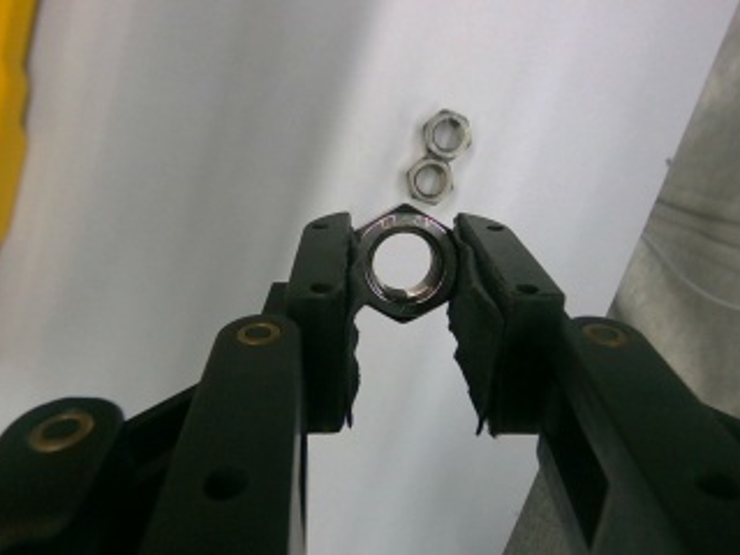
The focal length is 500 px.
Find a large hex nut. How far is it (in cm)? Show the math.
Position in the image: (401, 304)
Edge pixels: (381, 215), (428, 310)
Span in pixels = √((428 − 381)² + (310 − 215)²) = 106 px
Actual span ≈ 2.0 cm
Depth = focal length × actual span / span in pixels = 500 × 2.0 / 106 = 9.4 cm
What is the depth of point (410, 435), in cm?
27.2
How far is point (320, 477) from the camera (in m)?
0.274
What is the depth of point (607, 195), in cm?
25.2
